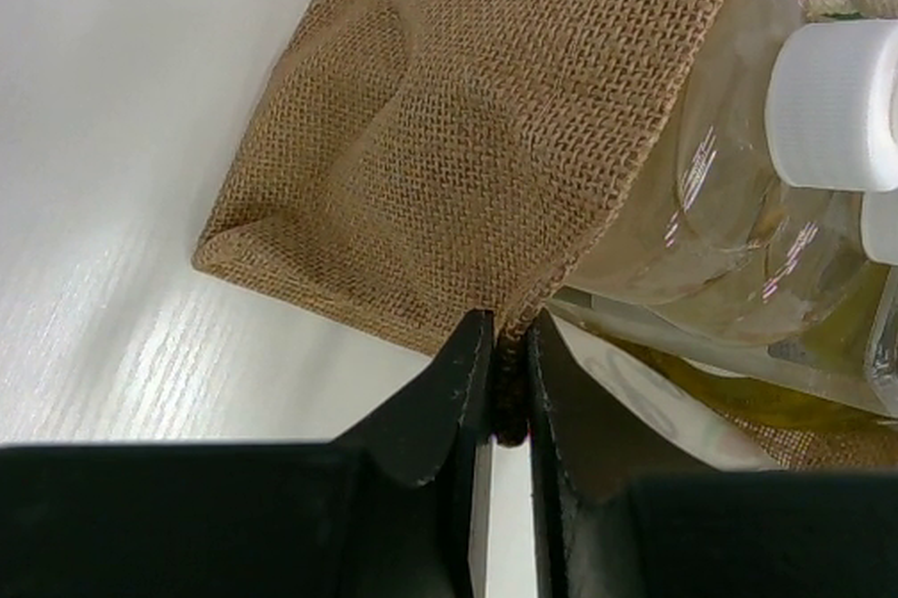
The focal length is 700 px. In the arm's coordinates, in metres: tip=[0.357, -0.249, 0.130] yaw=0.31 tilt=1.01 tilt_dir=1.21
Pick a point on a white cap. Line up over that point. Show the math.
White cap: pixel (866, 95)
Where the gripper would land: (264, 260)
Offset right in the image: about 0.021 m
Offset up in the image: about 0.047 m
Image right, in the arm's axes = (cos(yaw), sin(yaw)) = (cos(0.31), sin(0.31)) = (0.952, 0.305)
Image up, in the arm's axes = (-sin(yaw), cos(yaw)) = (-0.305, 0.952)
Move = offset right * image right + offset up * image up = 0.021 * (0.952, 0.305) + 0.047 * (-0.305, 0.952) = (0.006, 0.051) m
Target = tip + move = (0.357, -0.249) + (0.006, 0.051) = (0.363, -0.198) m
Length of the move = sqrt(0.006^2 + 0.051^2) = 0.051 m
Lined up before the move (within 0.02 m)? 0.051 >= 0.02, so no
